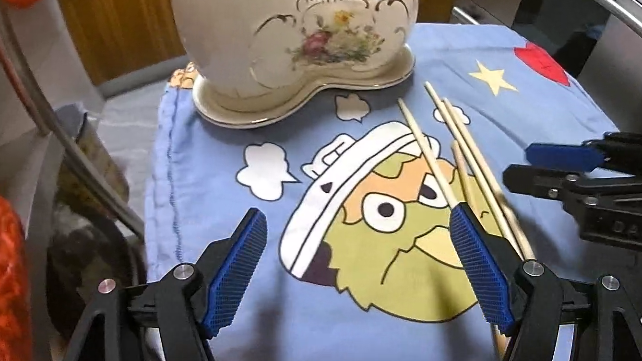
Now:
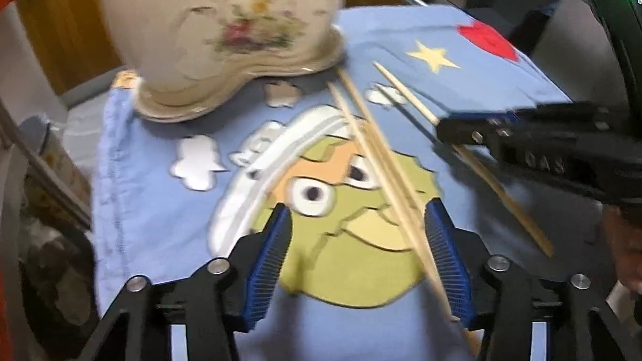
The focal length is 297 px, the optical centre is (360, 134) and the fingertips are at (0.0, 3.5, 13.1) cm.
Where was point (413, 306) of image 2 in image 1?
[476, 320]
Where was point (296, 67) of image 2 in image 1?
[368, 82]
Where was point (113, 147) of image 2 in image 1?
[171, 148]
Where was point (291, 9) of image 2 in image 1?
[371, 24]
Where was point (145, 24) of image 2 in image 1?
[221, 26]
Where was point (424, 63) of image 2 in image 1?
[486, 84]
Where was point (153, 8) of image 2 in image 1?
[232, 11]
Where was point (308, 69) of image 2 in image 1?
[378, 84]
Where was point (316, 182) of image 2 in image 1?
[389, 198]
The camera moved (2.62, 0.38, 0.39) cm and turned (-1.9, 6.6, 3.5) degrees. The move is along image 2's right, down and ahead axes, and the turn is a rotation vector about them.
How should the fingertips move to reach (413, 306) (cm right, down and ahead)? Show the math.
Same point in image 1: (476, 320)
Lens distortion: too large to triangulate
Depth by eye ≈ 13.6 cm
Right of the camera ≈ 2.8 cm
Down from the camera ≈ 9.1 cm
From the fingertips = (right, down, depth) − fingertips = (2.8, 9.1, 13.6) − (0.0, 3.5, 13.1) = (2.8, 5.6, 0.5) cm
Would the fingertips close on that exact spot? no
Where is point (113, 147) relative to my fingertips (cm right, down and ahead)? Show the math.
Same point in image 1: (171, 148)
Lens distortion: too large to triangulate
Depth by eye ≈ 16.1 cm
Right of the camera ≈ -18.1 cm
Down from the camera ≈ 0.9 cm
From the fingertips = (right, down, depth) − fingertips = (-18.1, 0.9, 16.1) − (0.0, 3.5, 13.1) = (-18.1, -2.6, 3.0) cm
Would the fingertips close on that exact spot? no
